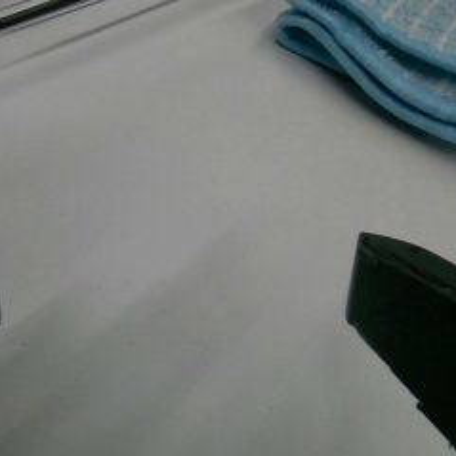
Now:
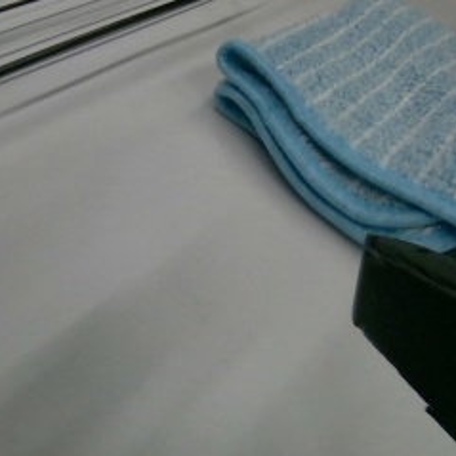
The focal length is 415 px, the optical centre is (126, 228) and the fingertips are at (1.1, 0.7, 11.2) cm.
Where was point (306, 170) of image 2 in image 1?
[390, 81]
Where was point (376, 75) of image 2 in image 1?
out of view
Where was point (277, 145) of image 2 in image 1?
[356, 63]
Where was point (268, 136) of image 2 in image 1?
[344, 56]
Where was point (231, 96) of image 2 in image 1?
[297, 24]
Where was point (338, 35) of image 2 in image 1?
out of view
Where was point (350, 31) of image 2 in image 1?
out of view
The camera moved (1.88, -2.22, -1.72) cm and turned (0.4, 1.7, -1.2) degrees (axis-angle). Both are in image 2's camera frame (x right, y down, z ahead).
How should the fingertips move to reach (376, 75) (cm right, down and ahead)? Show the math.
In image 1: out of view, so can't triangulate
Depth ≈ 19.9 cm
Right of the camera ≈ 12.2 cm
Down from the camera ≈ -7.4 cm
Offset = (right, down, depth) - fingertips = (12.2, -7.4, 19.9) - (1.1, 0.7, 11.2) = (11.1, -8.1, 8.7) cm
Is that point where the fingertips would close? no
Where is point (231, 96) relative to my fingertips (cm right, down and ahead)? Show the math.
In image 1: (297, 24)
Lens distortion: small
With the camera's turn undone = (297, 24) rotated by (-0.4, -1.7, 1.2) degrees = (286, 33)
Disparity in y = 33 - 96 = -63 px
Pixels from centre = 33 - 228 = -195 px
Depth = (focal length * move down - pixels from centre * move ahead) / disparity = (415 * (-2.22) - (-195) * (-1.72)) / (-63) = (-921.3 - 335.4) / (-63) = -1256.7 / (-63) = 19.9 cm
Right of the camera = (x - centre x) * depth / focal length = (231 - 126) * 19.9 / 415 = 5.0 cm
Down from the camera = (y - centre y) * depth / focal length = (96 - 228) * 19.9 / 415 = -6.3 cm
Offset = (right, down, depth) - fingertips = (5.0, -6.3, 19.9) - (1.1, 0.7, 11.2) = (3.9, -7.0, 8.7) cm
Is that point where the fingertips would close? no
